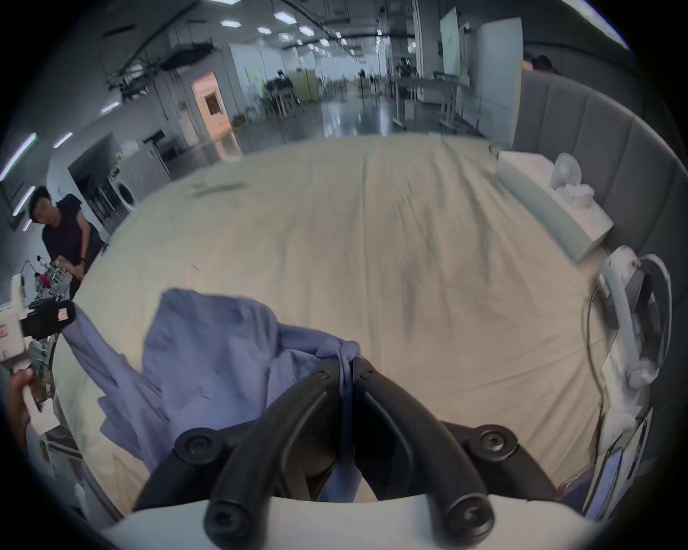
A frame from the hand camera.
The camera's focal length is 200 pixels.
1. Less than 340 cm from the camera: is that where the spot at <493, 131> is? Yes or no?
Yes.
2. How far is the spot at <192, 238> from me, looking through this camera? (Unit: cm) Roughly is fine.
Looks like 37 cm.
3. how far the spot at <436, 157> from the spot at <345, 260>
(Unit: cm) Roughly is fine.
Straight line: 42 cm.
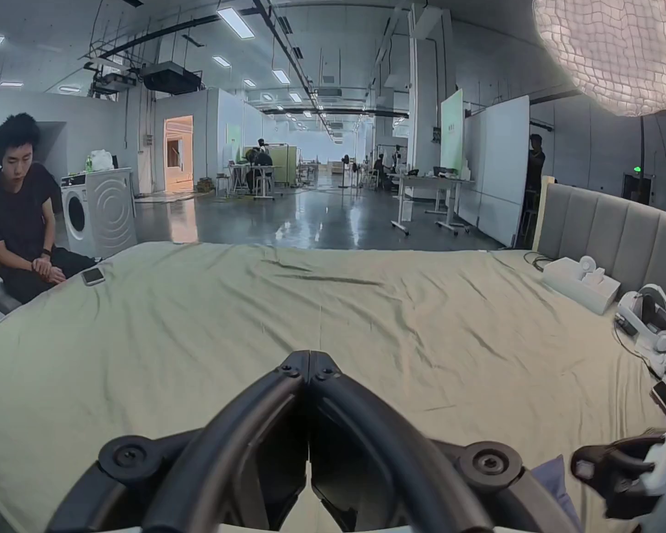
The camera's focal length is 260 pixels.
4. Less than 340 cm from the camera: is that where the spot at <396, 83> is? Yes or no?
No.
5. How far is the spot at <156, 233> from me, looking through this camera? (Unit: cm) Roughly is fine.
Looks like 300 cm.
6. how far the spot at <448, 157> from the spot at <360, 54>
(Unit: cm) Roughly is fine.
Straight line: 479 cm.
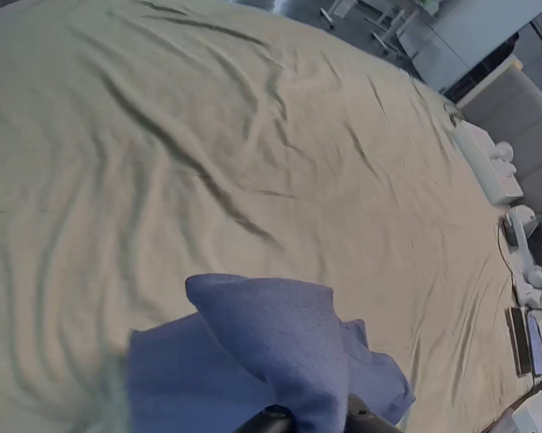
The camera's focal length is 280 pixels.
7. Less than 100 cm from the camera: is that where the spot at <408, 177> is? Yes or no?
Yes.
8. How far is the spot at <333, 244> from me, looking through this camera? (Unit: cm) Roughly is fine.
Looks like 34 cm.
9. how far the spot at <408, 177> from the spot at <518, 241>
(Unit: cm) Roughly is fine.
Straight line: 43 cm.
